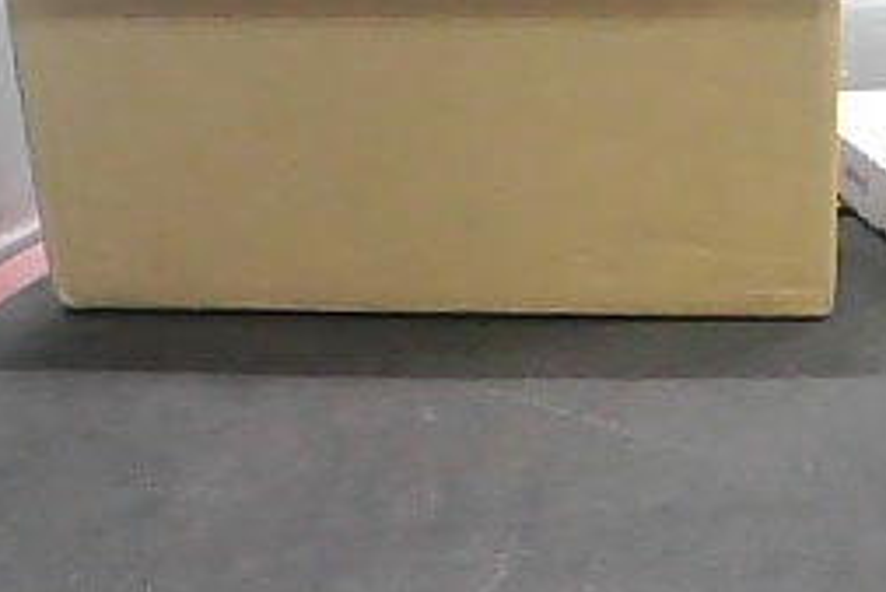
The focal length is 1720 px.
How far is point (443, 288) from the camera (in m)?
0.974
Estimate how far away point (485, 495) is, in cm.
71.2
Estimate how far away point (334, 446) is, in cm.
77.2
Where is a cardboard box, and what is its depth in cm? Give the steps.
Location: (425, 85)
Opposite edges: (22, 89), (835, 89)
Span in the image = 835 − 22 = 813 px
Physical span ≈ 43.6 cm
Depth = focal length × physical span ÷ span in the image = 1720 × 43.6 ÷ 813 = 92.2 cm
